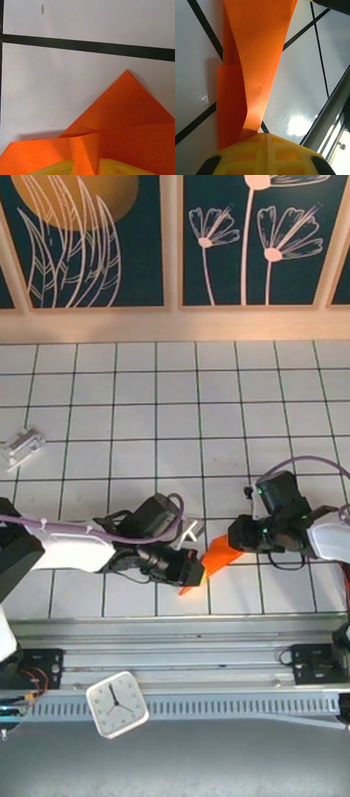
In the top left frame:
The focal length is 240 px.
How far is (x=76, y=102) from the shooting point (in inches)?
3.78

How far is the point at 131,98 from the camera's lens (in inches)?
3.27

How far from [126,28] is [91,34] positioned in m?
0.014

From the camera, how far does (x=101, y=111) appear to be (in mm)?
88

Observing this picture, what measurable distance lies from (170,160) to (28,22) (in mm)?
78

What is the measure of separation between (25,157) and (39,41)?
5.2cm

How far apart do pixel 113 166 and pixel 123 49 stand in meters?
0.040

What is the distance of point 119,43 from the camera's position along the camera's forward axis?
0.278ft

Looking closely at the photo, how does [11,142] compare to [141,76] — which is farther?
[11,142]

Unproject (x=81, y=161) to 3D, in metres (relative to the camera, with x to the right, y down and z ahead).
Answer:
(-0.002, 0.029, 0.094)

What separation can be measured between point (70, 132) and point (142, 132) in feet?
0.100

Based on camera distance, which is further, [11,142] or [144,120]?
[11,142]

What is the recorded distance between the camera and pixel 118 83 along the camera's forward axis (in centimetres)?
8.6

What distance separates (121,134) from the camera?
8.4 centimetres

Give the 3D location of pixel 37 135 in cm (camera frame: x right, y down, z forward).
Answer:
(-2.3, 2.2, 10.8)

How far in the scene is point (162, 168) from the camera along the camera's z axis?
0.252 ft

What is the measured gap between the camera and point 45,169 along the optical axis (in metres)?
0.082

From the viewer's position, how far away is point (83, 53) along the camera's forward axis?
0.302ft

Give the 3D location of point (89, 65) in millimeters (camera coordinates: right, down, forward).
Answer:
(1, -8, 91)

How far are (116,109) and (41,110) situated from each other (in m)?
0.036
